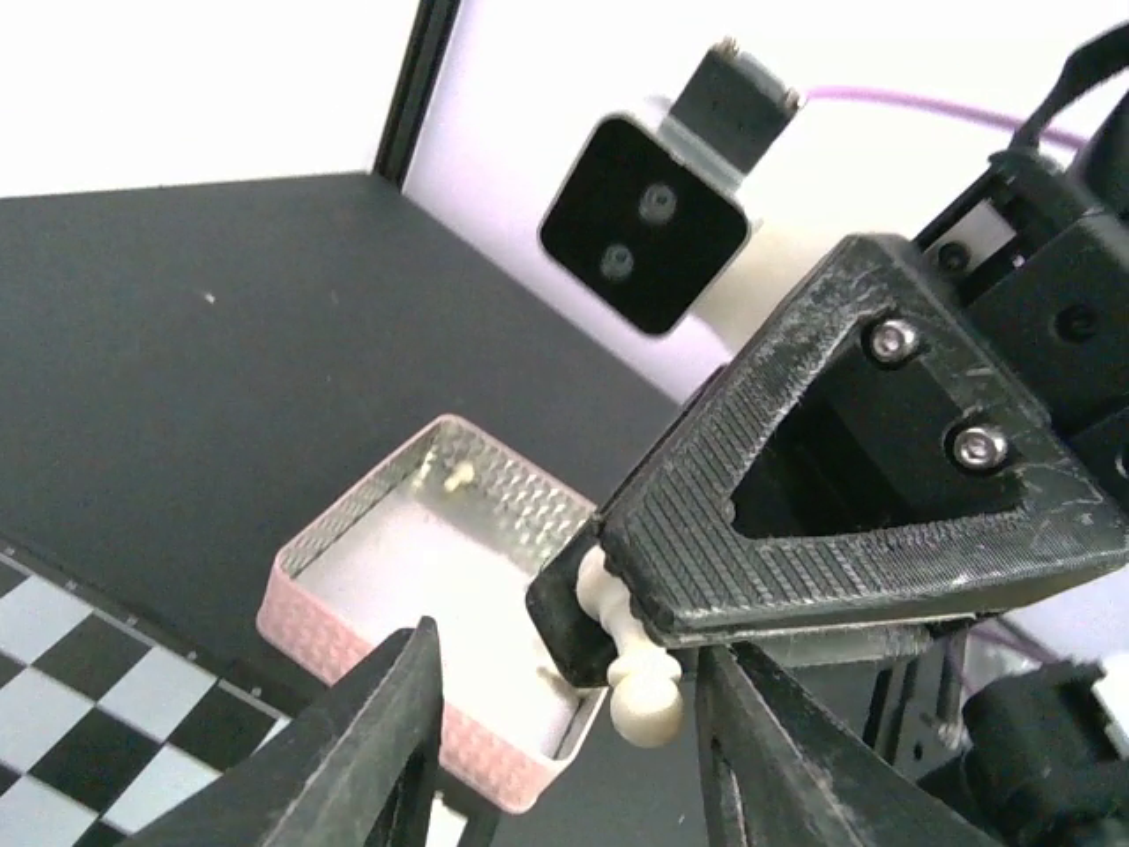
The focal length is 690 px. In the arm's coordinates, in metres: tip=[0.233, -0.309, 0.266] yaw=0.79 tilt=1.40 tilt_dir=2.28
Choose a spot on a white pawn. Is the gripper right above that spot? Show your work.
White pawn: pixel (644, 674)
Spot straight below the gripper: (571, 665)
Gap right in the picture ≈ 0.002 m
Gap up in the picture ≈ -0.012 m
Picture right, in the arm's axes = (cos(yaw), sin(yaw)) = (cos(0.79), sin(0.79)) = (0.704, 0.710)
Picture up, in the arm's axes = (-sin(yaw), cos(yaw)) = (-0.710, 0.704)
Move = gap right × picture right + gap up × picture up = 0.002 × (0.704, 0.710) + (-0.012) × (-0.710, 0.704) = (0.010, -0.007) m
New position = tip + move = (0.233, -0.309) + (0.010, -0.007) = (0.243, -0.316) m
Length of the move = √(0.010² + (-0.007)²) = 0.012 m
Lined up (within 0.02 m)? 0.012 < 0.02, so yes
